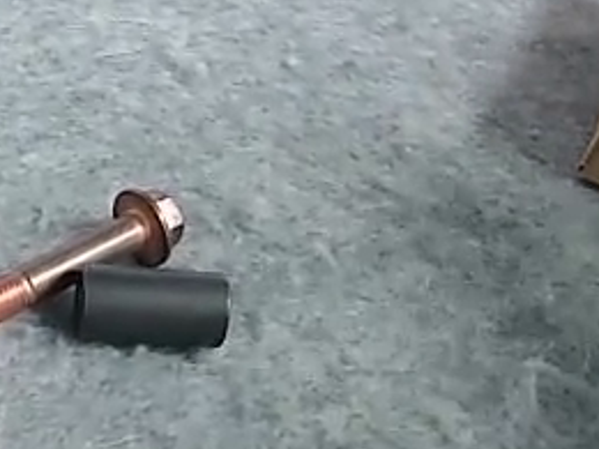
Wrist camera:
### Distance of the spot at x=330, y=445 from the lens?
Close to 229 millimetres.

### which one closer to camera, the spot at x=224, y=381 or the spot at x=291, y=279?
That's the spot at x=224, y=381.

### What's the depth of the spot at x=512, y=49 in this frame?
Approximately 413 millimetres.

